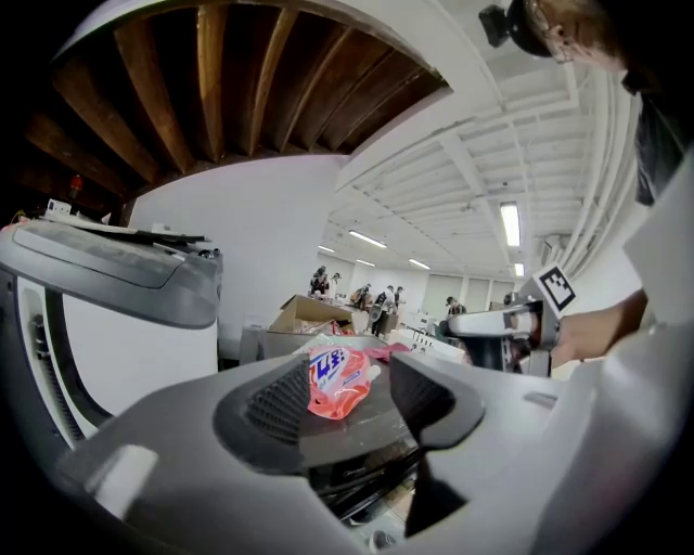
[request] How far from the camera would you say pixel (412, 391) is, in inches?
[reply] 3.3
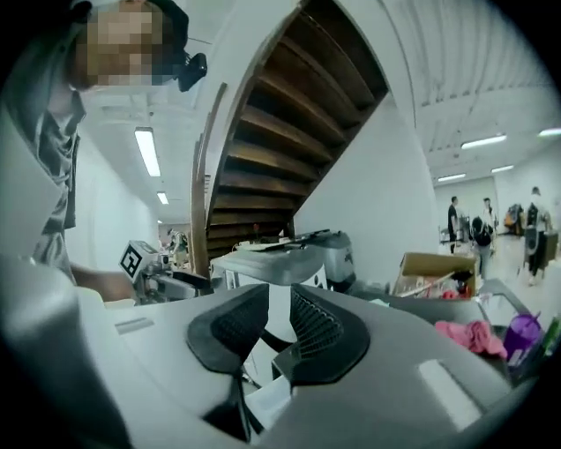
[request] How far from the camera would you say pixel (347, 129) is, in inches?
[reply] 47.8
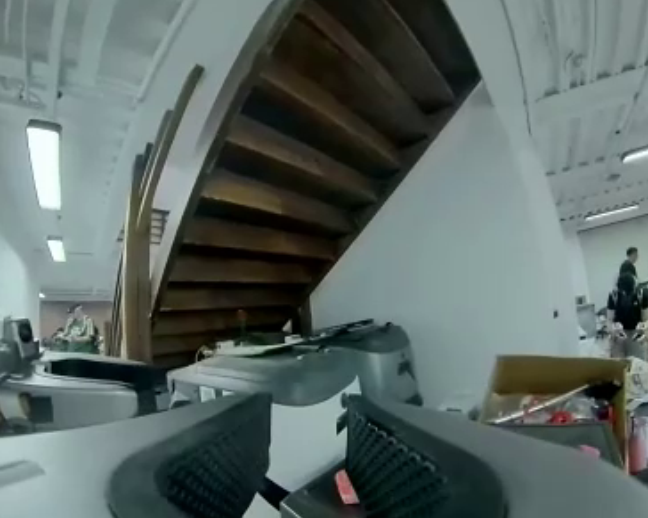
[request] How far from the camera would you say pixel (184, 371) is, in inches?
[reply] 34.7
